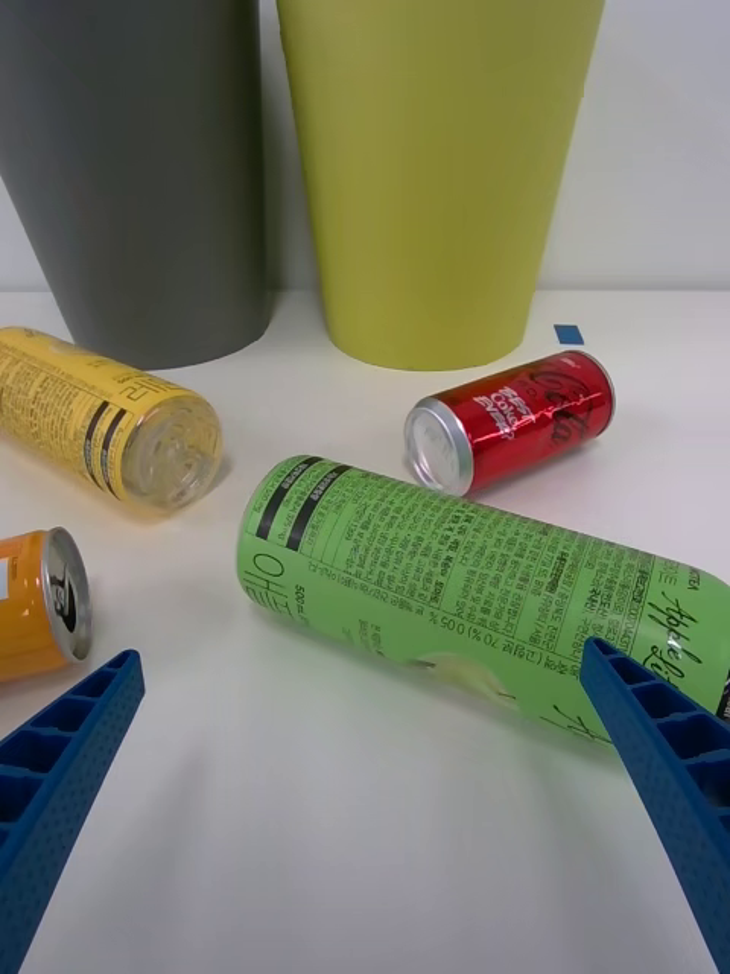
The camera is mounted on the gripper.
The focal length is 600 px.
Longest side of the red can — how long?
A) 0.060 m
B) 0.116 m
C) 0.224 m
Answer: B
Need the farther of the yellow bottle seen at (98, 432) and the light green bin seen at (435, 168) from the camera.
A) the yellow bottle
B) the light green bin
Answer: B
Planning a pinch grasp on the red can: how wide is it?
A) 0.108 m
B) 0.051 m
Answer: B
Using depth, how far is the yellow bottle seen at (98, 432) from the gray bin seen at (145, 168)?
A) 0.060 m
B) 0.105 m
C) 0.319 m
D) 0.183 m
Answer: D
